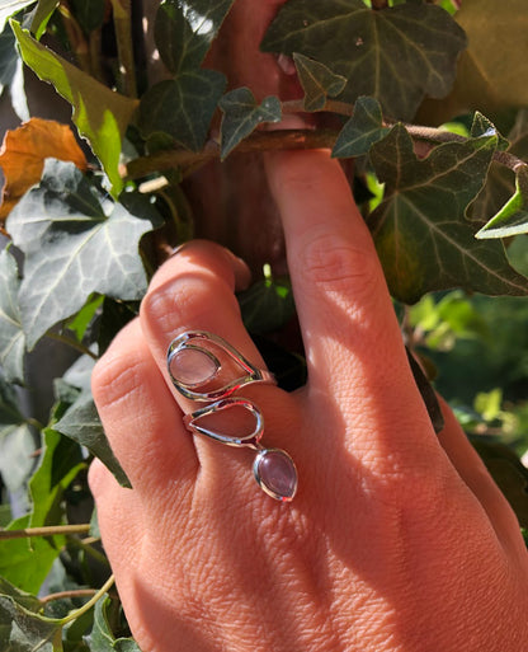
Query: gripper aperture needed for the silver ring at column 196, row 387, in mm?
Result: 21 mm.
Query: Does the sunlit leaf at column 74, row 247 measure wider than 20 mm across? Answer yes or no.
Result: Yes.
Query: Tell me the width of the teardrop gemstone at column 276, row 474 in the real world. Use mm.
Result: 8 mm.
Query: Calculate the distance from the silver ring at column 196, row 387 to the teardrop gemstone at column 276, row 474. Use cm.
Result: 2.5 cm.
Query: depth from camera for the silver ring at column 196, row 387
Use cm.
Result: 26.4 cm.
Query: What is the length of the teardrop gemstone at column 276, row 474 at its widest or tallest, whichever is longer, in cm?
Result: 1.2 cm.
